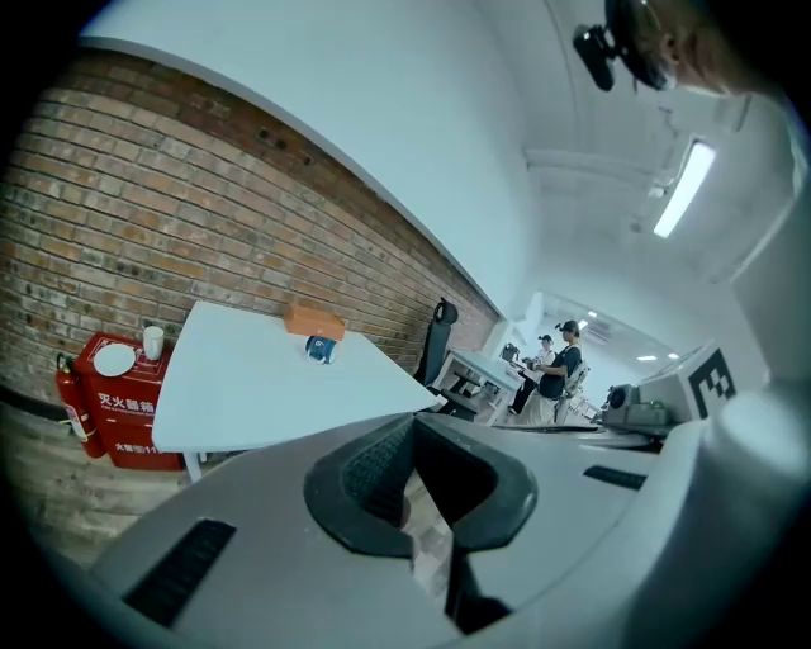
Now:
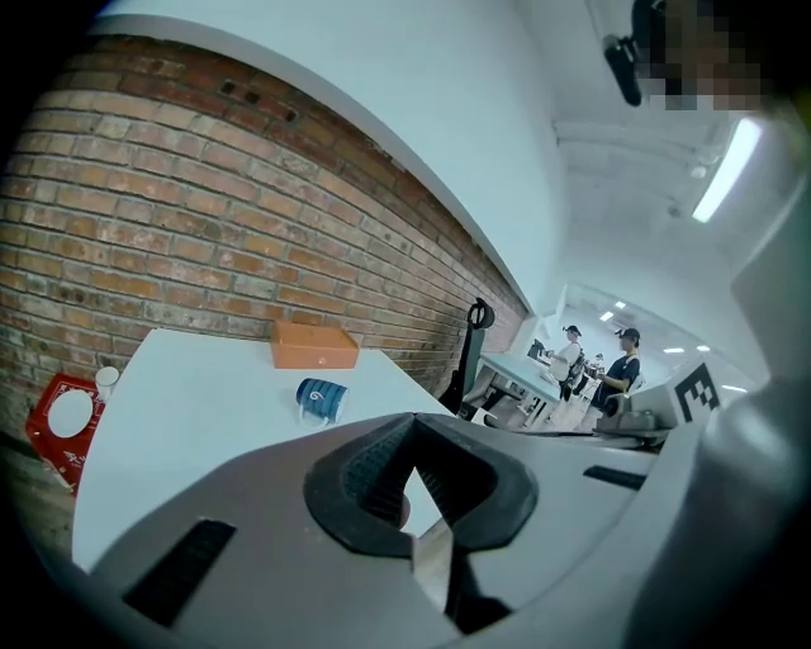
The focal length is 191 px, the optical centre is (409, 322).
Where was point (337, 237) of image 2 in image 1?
[335, 248]
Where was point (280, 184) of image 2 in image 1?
[299, 210]
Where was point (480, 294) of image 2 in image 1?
[448, 296]
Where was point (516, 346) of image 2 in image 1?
[488, 347]
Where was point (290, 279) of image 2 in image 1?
[301, 275]
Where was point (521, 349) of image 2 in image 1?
[492, 349]
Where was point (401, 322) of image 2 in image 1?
[378, 313]
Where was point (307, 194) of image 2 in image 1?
[316, 218]
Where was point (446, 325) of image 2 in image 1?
[417, 319]
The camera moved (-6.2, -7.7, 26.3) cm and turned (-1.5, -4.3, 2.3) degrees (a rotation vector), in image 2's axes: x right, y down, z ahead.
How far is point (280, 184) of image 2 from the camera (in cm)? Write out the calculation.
In image 1: (299, 210)
Lens distortion: too large to triangulate
Estimated depth ≈ 37.5 cm
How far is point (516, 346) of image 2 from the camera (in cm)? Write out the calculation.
In image 1: (488, 347)
Lens distortion: too large to triangulate
Estimated depth ≈ 255.0 cm
